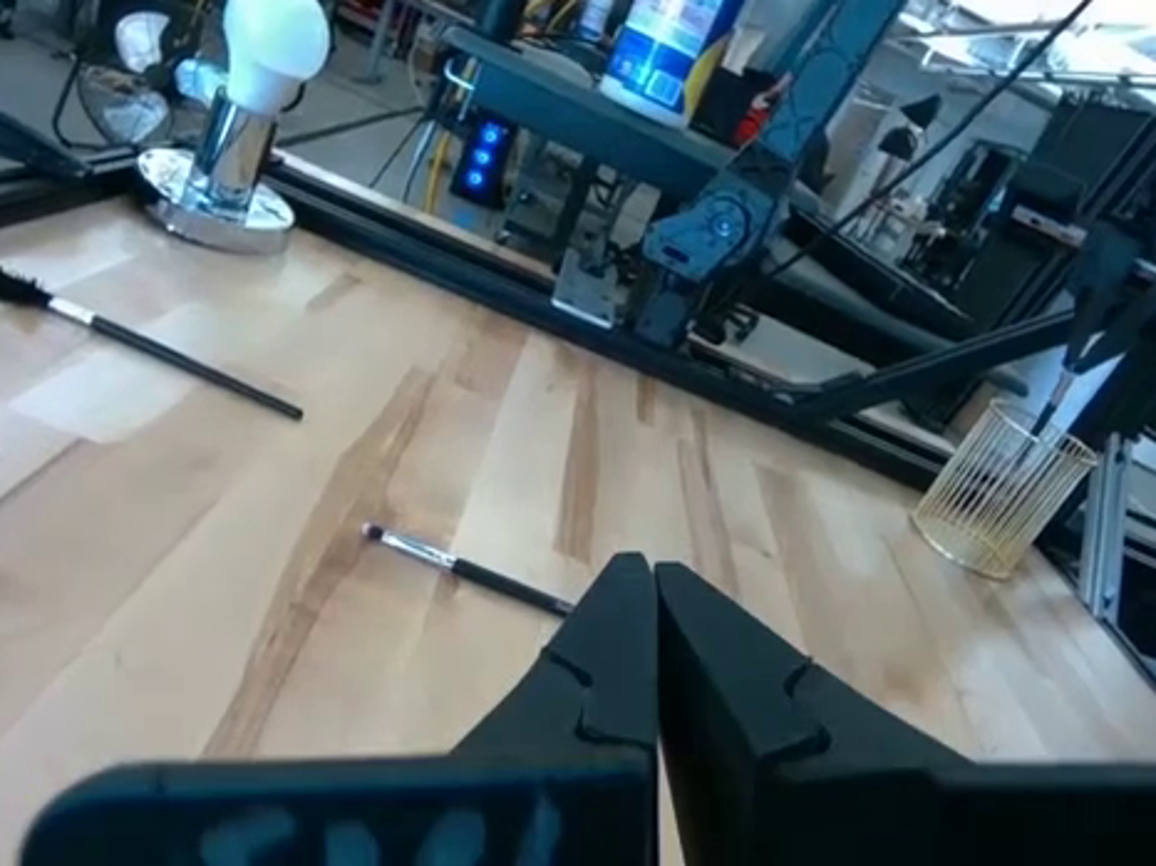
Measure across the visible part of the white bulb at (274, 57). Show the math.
Actual size ≈ 5.3 cm
Edges: (231, 57), (326, 57)
Size in the image = 326 − 231 = 95 px
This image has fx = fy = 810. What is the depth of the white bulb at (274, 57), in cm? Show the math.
Depth = focal length × actual size / size in the image = 810 × 5.3 / 95 = 45.2 cm
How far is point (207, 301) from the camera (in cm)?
43.3
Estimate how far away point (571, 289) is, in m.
0.649
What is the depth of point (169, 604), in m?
0.254
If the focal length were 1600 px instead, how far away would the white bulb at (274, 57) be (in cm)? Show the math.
Depth = focal length × actual size / size in the image = 1600 × 5.3 / 95 = 89.3 cm
